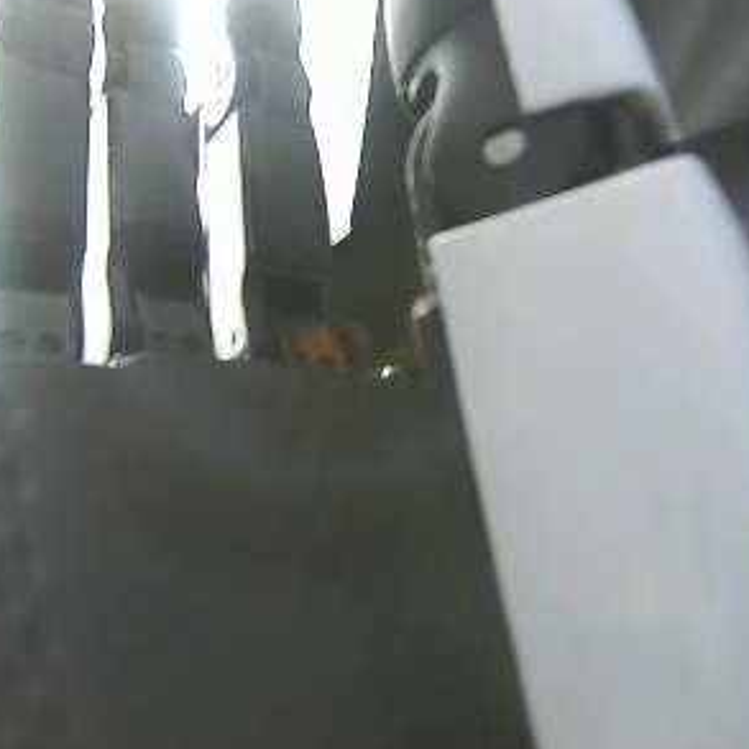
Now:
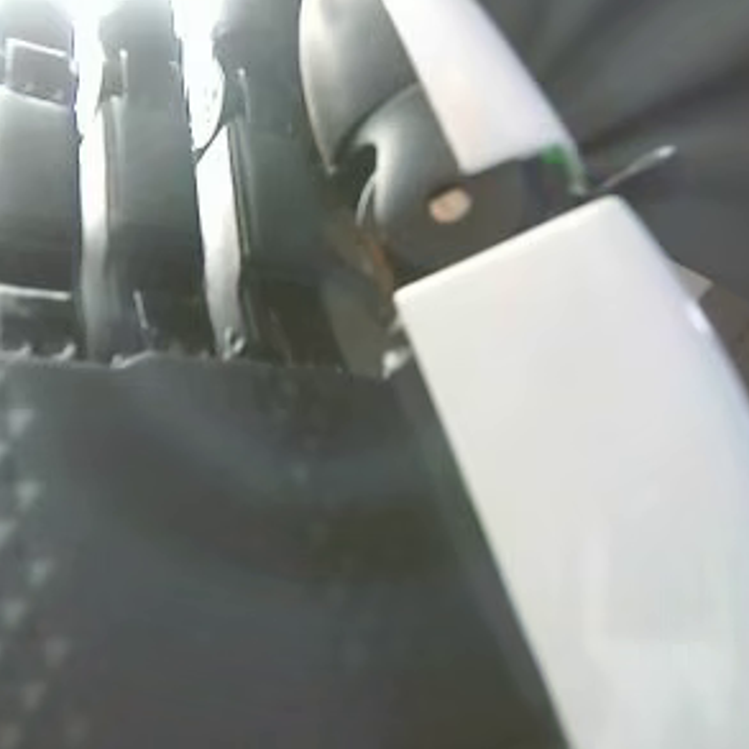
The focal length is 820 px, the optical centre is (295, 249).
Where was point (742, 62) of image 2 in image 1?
out of view
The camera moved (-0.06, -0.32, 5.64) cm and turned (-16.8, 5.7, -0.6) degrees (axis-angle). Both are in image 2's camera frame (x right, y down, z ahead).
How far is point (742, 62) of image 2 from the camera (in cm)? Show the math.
In image 1: out of view, so can't triangulate
Depth ≈ 66.7 cm
